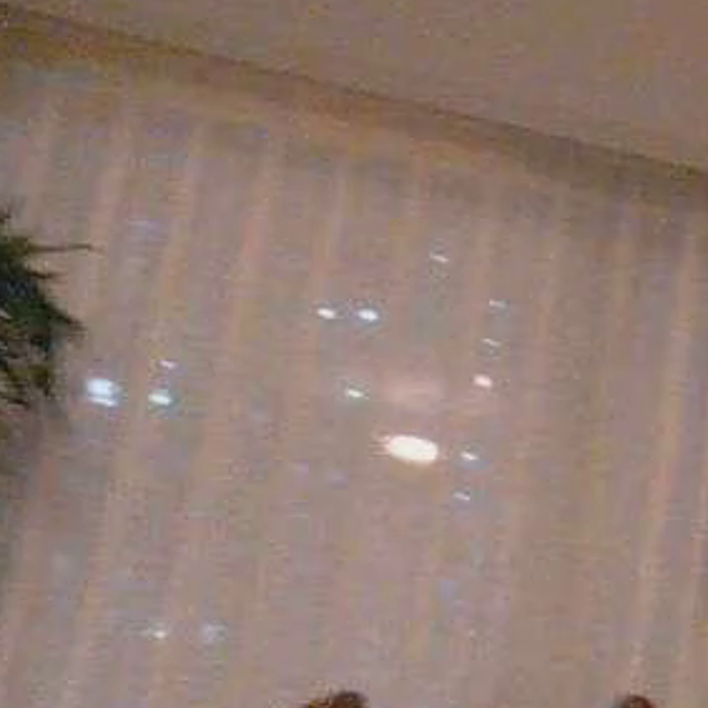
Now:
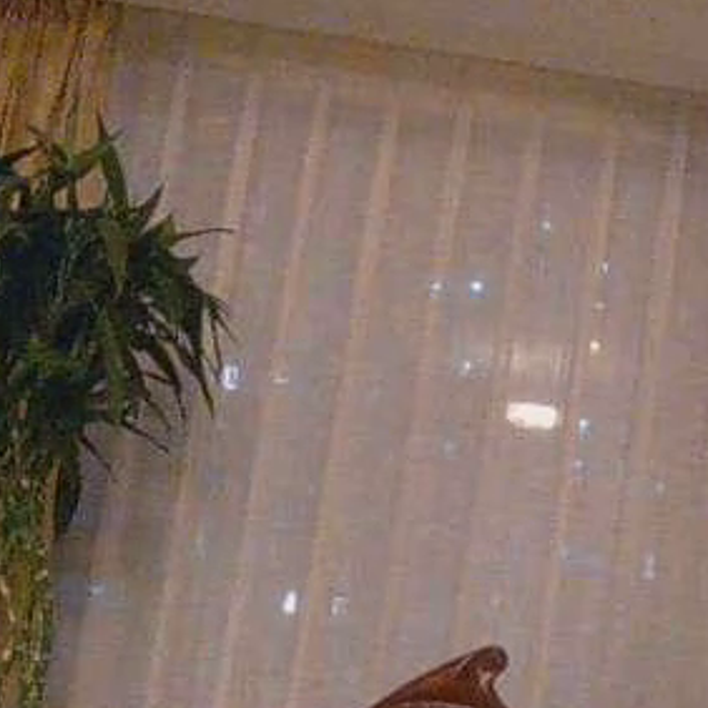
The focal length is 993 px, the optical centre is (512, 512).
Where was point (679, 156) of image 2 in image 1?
[562, 205]
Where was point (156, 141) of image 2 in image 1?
[19, 151]
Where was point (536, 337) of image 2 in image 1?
[416, 372]
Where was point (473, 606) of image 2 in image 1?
[336, 645]
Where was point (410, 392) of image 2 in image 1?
[281, 424]
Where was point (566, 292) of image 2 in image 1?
[445, 331]
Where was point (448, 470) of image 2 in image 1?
[316, 505]
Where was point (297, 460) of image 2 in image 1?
[158, 488]
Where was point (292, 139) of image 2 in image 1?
[169, 157]
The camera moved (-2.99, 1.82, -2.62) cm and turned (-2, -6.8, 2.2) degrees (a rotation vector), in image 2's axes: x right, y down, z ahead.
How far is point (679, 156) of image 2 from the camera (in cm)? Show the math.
Match in image 1: (562, 205)
Lens distortion: small
Without the rotation = (562, 205) rotated by (2, 6.8, -2.2) degrees = (670, 158)
Parallax in x = 670 - 679 = -9 px, too small to triangulate
Depth ≈ 266.5 cm
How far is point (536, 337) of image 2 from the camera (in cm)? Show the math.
Match in image 1: (416, 372)
Lens distortion: small
Without the rotation = (416, 372) rotated by (2, 6.8, -2.2) degrees = (528, 339)
Parallax in x = 528 - 536 = -8 px, too small to triangulate
Depth ≈ 261.3 cm
